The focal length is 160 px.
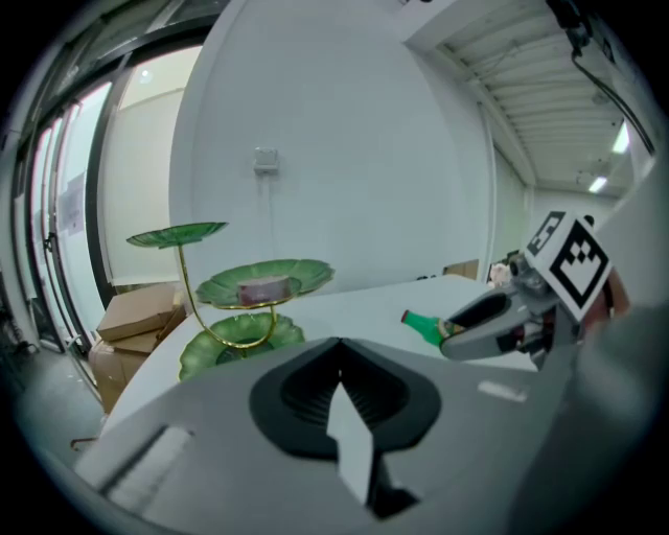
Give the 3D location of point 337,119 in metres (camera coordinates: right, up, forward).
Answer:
(0.004, 0.613, 0.537)

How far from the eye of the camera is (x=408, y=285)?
24.74 inches

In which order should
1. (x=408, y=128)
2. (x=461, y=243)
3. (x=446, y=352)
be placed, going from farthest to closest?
(x=461, y=243) → (x=408, y=128) → (x=446, y=352)

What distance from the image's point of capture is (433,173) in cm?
77.4

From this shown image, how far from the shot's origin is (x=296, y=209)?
574mm

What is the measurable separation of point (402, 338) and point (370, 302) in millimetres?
185

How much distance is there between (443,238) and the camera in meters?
0.903

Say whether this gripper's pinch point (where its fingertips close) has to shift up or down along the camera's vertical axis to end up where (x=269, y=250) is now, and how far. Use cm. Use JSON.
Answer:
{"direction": "up", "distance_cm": 10.0}

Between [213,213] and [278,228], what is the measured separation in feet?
0.806

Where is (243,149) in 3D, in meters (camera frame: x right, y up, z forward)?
(-0.339, 0.412, 0.453)

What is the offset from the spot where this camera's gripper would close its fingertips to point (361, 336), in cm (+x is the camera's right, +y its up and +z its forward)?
(5.1, -12.3, 23.9)

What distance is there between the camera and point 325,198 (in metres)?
0.599

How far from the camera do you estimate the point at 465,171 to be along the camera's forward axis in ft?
2.948

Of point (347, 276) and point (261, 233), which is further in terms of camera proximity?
point (347, 276)

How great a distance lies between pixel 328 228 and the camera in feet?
2.064

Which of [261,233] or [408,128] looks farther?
[408,128]

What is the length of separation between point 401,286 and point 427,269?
15.83 inches

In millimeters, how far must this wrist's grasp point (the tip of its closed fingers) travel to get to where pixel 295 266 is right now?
217

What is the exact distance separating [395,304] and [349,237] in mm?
334

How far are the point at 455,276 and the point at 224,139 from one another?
117.2cm

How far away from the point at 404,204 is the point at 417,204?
0.104 m

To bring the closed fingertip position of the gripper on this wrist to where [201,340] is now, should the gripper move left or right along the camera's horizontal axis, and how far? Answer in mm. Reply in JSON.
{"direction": "left", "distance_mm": 294}

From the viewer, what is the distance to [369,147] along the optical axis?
24.13 inches

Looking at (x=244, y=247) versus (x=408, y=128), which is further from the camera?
(x=408, y=128)

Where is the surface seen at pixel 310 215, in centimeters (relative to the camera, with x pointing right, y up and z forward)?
(-9.8, 18.3, 59.6)

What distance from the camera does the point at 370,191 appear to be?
25.96 inches

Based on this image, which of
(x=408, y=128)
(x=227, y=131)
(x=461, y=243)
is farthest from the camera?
(x=461, y=243)
